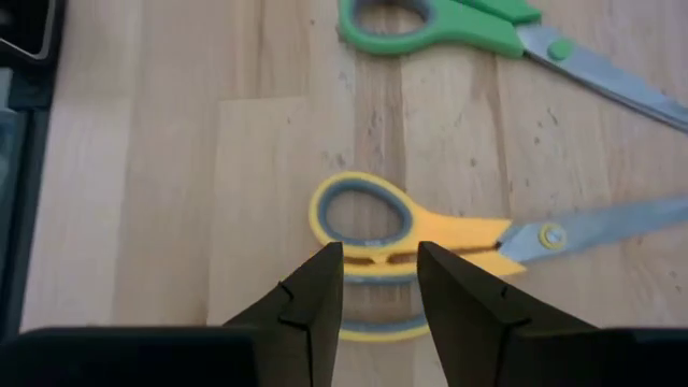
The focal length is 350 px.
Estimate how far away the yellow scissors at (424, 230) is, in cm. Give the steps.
Physical span ≈ 13.4 cm
Edges: (311, 225), (619, 239)
Span in the image = √((619 − 311)² + (239 − 225)²) = 308 px
Depth = focal length × physical span / span in the image = 350 × 13.4 / 308 = 15.2 cm
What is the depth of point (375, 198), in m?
0.157
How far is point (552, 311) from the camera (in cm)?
6.3
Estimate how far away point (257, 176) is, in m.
0.162
